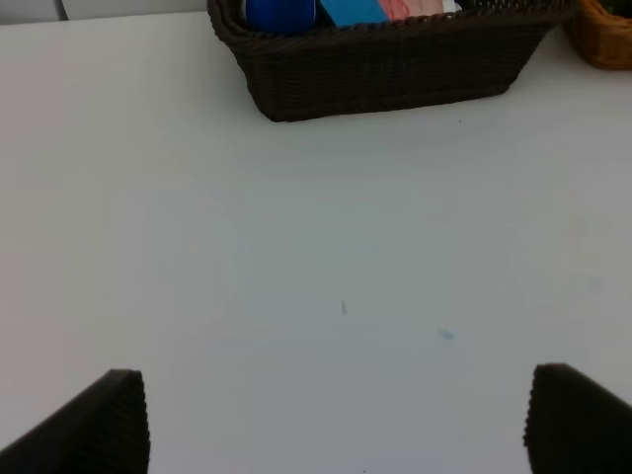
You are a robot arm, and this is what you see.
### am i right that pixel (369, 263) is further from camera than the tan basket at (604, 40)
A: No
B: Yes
A: No

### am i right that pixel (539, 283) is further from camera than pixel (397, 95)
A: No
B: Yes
A: No

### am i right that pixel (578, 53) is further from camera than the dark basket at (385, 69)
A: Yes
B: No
A: Yes

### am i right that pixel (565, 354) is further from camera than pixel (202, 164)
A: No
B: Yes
A: No

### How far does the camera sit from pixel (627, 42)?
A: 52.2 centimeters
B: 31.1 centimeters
A: 52.2 centimeters

